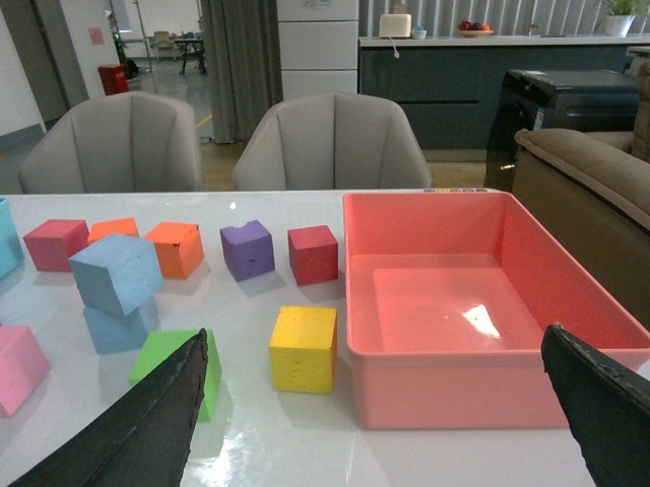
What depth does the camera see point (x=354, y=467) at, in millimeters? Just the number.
343
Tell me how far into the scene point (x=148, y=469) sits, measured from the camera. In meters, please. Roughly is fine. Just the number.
0.07
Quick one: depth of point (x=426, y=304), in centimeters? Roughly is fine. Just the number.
53
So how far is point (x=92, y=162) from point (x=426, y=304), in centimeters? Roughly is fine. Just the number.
101
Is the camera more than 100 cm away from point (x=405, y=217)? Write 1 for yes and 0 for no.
0
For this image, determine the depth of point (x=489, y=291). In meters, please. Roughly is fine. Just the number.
0.55
